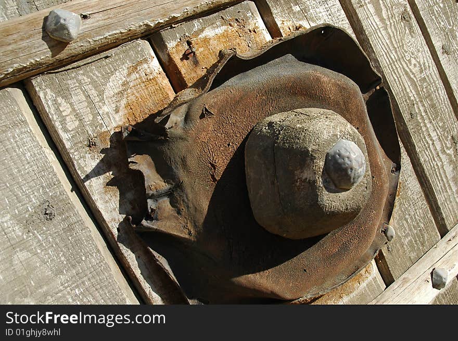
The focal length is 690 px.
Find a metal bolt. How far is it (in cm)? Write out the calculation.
Pixel: (345, 164)
Edge pixels: (343, 139), (347, 189)
Apparent size = sqrt((347 - 343)^2 + (189 - 139)^2) = 50 px
Actual size: about 6.0 cm
Depth = focal length * actual size / apparent size = 690 * 6.0 / 50 = 82.8 cm
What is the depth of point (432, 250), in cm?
114.7
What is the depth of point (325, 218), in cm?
84.6
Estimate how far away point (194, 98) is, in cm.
86.0
